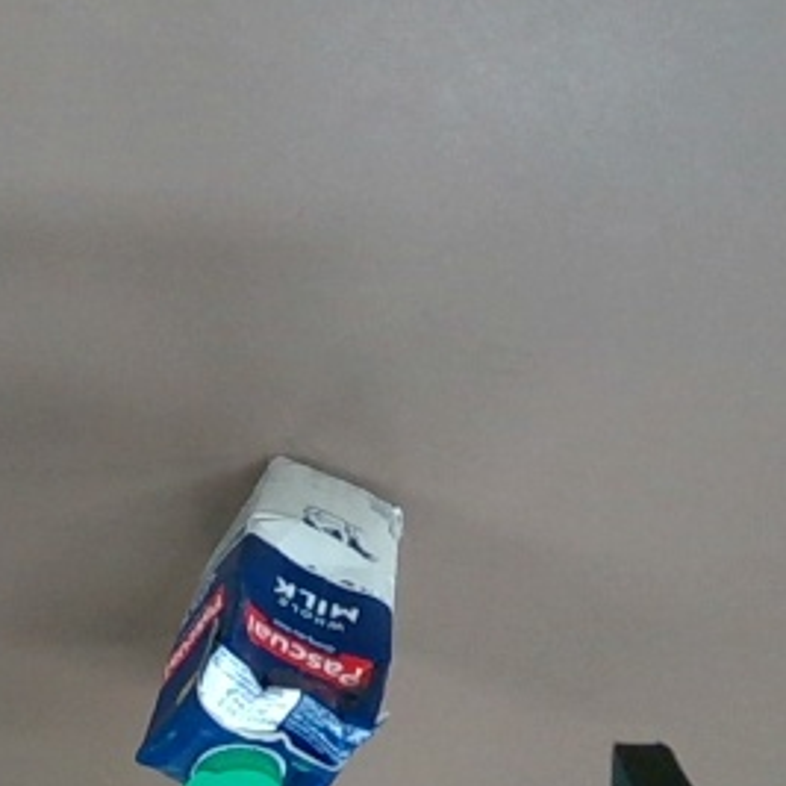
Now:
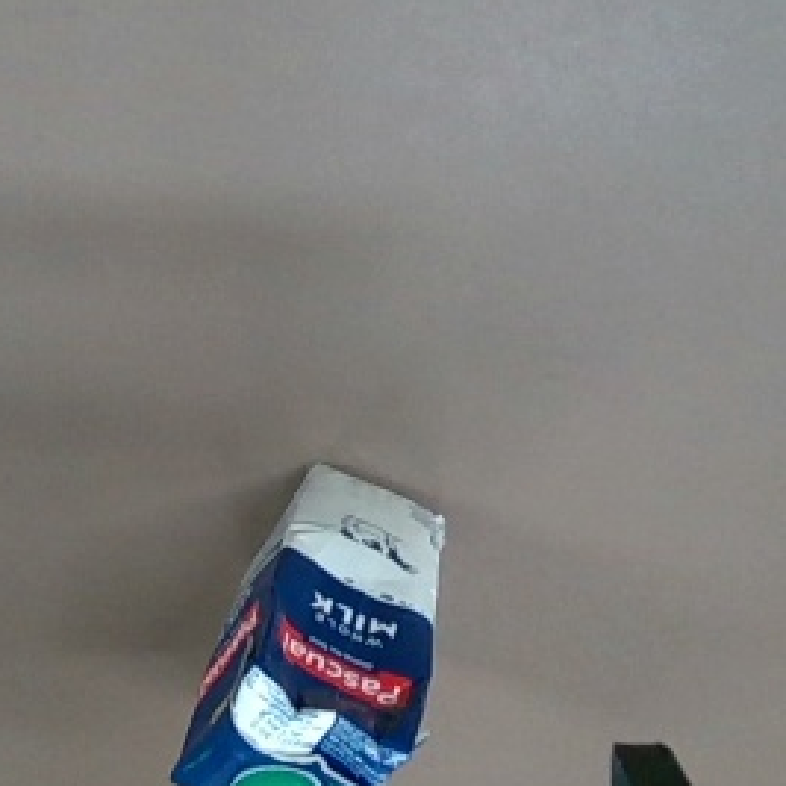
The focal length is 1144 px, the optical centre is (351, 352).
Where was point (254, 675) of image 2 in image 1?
[221, 655]
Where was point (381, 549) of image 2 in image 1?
[342, 537]
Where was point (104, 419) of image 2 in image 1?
[67, 410]
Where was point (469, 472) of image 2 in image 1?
[427, 465]
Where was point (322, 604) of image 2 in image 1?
[285, 589]
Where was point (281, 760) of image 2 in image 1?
[246, 738]
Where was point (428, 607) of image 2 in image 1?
[387, 594]
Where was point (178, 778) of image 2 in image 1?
[143, 757]
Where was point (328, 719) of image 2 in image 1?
[293, 697]
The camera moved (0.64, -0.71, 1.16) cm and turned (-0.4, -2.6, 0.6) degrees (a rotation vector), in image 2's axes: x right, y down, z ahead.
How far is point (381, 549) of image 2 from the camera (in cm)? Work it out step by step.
Match in image 1: (342, 537)
Lens distortion: small
Corrected for the turn = (342, 537) rotated by (0.4, 2.6, -0.6) degrees = (396, 529)
Shift in y = 529 - 549 = -20 px
Pixels from centre = 529 - 352 = 177 px
Depth = (focal length × move down - pixels from centre × move ahead) / shift = (1144 × (-0.71) - 177 × 1.16) / (-20) = (-812.24 - 205.32) / (-20) = -1017.56 / (-20) = 50.9 cm
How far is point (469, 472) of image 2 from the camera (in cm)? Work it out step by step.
Match in image 1: (427, 465)
Lens distortion: small
Corrected for the turn = (427, 465) rotated by (0.4, 2.6, -0.6) degrees = (480, 456)
Shift in y = 456 - 472 = -16 px
Pixels from centre = 456 - 352 = 104 px
Depth = (focal length × move down - pixels from centre × move ahead) / shift = (1144 × (-0.71) - 104 × 1.16) / (-16) = (-812.24 - 120.64) / (-16) = -932.88 / (-16) = 58.3 cm
